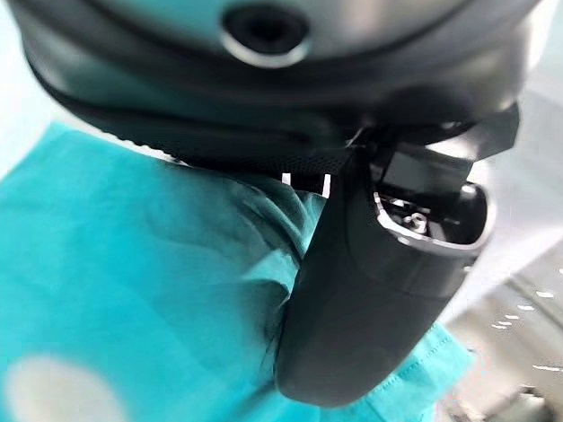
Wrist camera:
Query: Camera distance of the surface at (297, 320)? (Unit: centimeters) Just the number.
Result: 8.0
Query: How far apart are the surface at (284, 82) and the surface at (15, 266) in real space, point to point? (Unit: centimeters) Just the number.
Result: 10.1
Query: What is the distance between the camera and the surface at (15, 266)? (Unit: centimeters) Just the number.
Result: 8.9
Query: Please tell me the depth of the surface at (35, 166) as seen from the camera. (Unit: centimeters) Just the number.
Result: 11.5
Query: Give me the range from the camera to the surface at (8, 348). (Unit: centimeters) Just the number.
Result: 8.0
